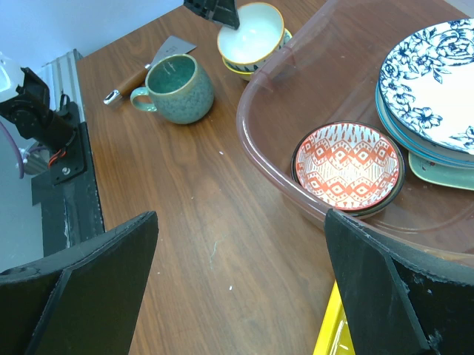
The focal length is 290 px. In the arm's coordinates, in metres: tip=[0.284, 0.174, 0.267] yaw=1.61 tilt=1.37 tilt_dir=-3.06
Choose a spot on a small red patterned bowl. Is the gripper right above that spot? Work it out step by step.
Small red patterned bowl: at (346, 163)
Spot straight below the gripper: (289, 288)
Gap right in the picture ≈ 0.090 m
Gap up in the picture ≈ 0.154 m
Picture right, in the arm's axes = (cos(yaw), sin(yaw)) = (cos(1.61), sin(1.61)) = (-0.039, 0.999)
Picture up, in the arm's axes = (-sin(yaw), cos(yaw)) = (-0.999, -0.039)
Move = gap right × picture right + gap up × picture up = 0.090 × (-0.039, 0.999) + 0.154 × (-0.999, -0.039) = (-0.157, 0.084) m
Goal = tip + move = (0.284, 0.174) + (-0.157, 0.084) = (0.127, 0.258) m
Length of the move = √((-0.157)² + 0.084²) = 0.178 m
Lined up (within 0.02 m)? 0.178 ≥ 0.02, so no
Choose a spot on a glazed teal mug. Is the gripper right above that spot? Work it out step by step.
Glazed teal mug: at (170, 94)
Spot straight below the gripper: (289, 288)
Gap right in the picture ≈ -0.154 m
Gap up in the picture ≈ 0.279 m
Picture right, in the arm's axes = (cos(yaw), sin(yaw)) = (cos(1.61), sin(1.61)) = (-0.039, 0.999)
Picture up, in the arm's axes = (-sin(yaw), cos(yaw)) = (-0.999, -0.039)
Move = gap right × picture right + gap up × picture up = -0.154 × (-0.039, 0.999) + 0.279 × (-0.999, -0.039) = (-0.273, -0.165) m
Goal = tip + move = (0.284, 0.174) + (-0.273, -0.165) = (0.011, 0.009) m
Length of the move = √((-0.273)² + (-0.165)²) = 0.319 m
Lined up (within 0.02 m)? 0.319 ≥ 0.02, so no
